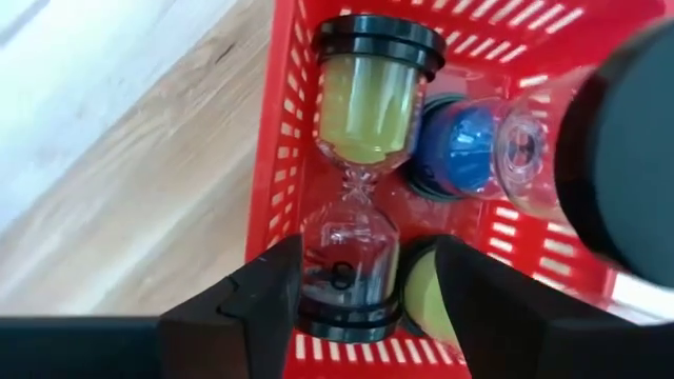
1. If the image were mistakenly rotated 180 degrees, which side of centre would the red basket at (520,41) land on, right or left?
left
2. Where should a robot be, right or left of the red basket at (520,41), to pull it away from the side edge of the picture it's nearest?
left
